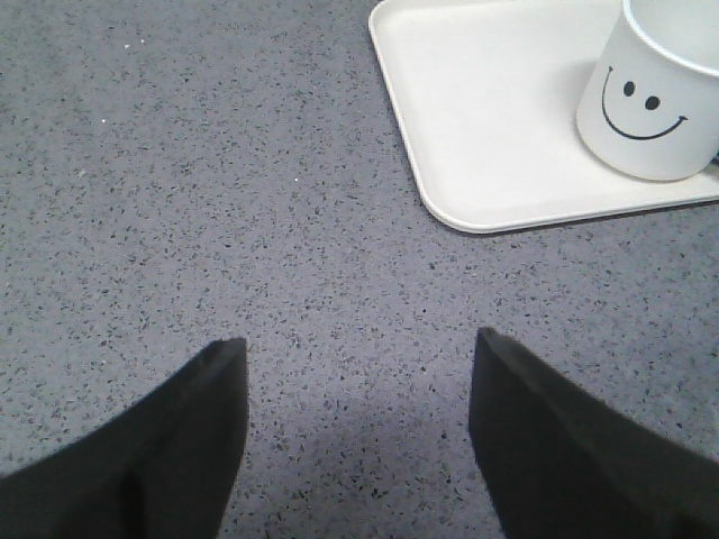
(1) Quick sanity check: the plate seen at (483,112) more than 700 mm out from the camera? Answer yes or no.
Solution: No.
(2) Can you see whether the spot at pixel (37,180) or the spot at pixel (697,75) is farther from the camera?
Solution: The spot at pixel (37,180) is the more distant one.
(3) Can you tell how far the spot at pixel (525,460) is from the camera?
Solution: That's 92 mm.
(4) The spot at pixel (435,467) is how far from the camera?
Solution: Around 252 mm.
